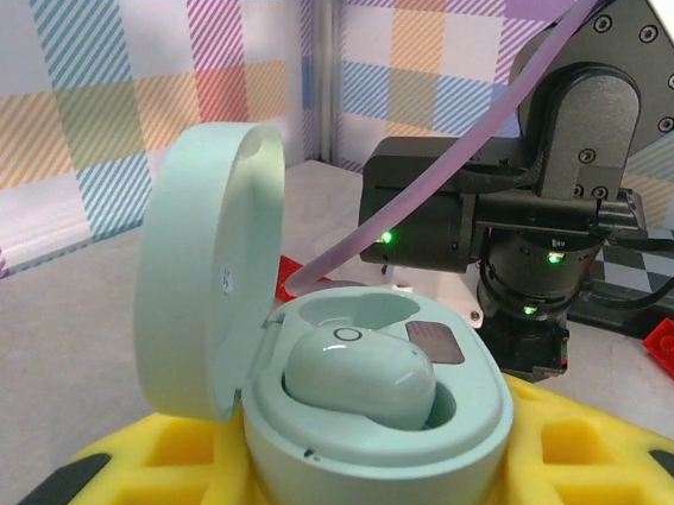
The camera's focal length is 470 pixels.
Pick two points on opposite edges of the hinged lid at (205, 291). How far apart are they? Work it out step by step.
True size: about 3.7 cm
Endpoints: (192, 416), (223, 124)
Size in pixels = sqrt((223 - 192)^2 + (416 - 124)^2) = 294 px
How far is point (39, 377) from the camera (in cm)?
35.1
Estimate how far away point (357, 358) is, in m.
0.061
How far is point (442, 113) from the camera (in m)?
0.737
